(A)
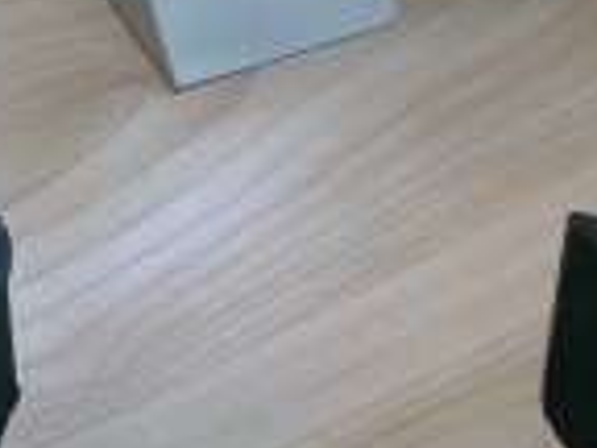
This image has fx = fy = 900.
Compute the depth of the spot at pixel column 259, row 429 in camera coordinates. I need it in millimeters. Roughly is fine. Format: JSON {"estimate_mm": 194}
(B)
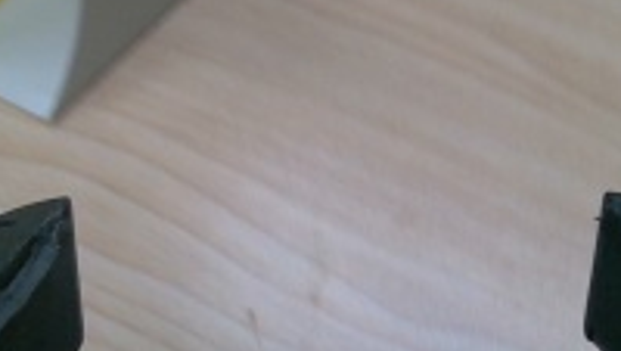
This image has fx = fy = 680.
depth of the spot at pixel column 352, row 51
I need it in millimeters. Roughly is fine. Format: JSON {"estimate_mm": 235}
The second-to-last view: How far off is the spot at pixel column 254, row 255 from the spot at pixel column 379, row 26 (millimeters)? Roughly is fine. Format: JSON {"estimate_mm": 96}
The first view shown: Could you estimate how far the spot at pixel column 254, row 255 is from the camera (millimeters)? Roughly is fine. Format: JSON {"estimate_mm": 220}
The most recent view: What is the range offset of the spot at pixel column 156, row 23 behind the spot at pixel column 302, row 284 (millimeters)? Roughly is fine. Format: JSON {"estimate_mm": 54}
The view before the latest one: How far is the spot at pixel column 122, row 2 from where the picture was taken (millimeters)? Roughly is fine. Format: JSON {"estimate_mm": 251}
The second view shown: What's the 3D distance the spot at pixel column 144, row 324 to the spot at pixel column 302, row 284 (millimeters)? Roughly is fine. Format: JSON {"estimate_mm": 43}
